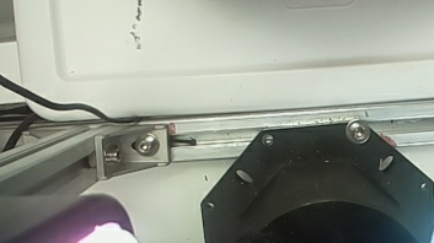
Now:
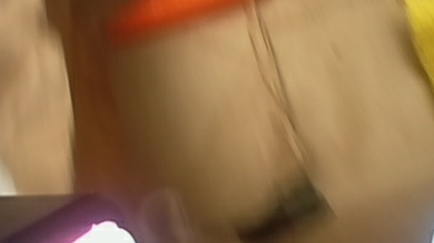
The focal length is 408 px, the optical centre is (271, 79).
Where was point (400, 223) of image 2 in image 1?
out of view
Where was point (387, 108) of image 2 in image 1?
out of view
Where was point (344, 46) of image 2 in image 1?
out of view
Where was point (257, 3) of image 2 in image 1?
out of view
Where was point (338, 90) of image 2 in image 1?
out of view
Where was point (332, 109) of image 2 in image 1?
out of view
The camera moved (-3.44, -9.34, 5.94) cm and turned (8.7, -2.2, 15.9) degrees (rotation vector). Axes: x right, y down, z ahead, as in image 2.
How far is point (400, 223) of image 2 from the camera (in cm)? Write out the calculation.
Match in image 1: out of view, so can't triangulate
Depth by eye: about 20.1 cm
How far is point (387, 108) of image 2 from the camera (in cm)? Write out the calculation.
Match in image 1: out of view, so can't triangulate
Depth by eye: about 21.4 cm
